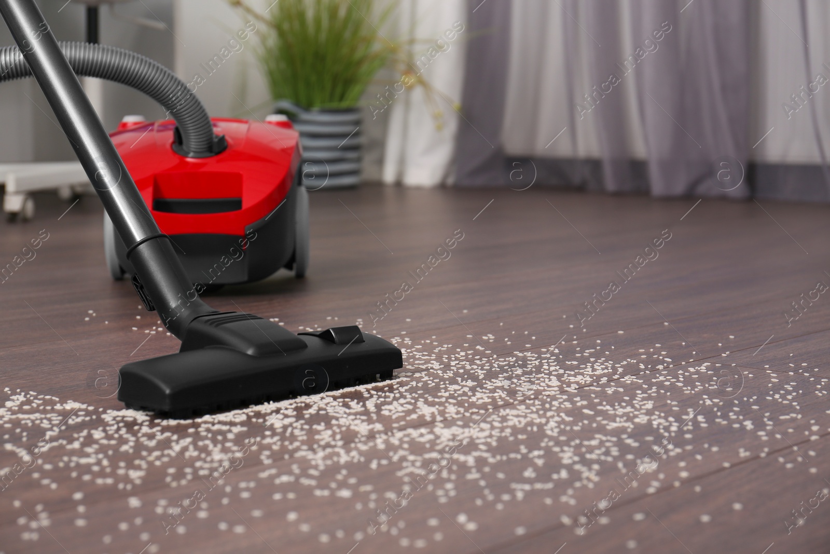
Query: Check whether the width of the red vacuum cleaner body is under 0.36 m. Answer yes or no.
Result: yes
Query: Estimate depth: the striped planter pot. Report lengths in meters.
Result: 3.5 m
Query: The striped planter pot, length end to end, in meters?
Result: 0.3 m
Query: Give the depth of the red vacuum cleaner body relative to the camera. Report lengths in meters.
Result: 1.7 m
Query: Is the vacuum cleaner wheel at [301, 233] or is the black vacuum nozzle at [252, 365] the farther one from the camera?
Result: the vacuum cleaner wheel
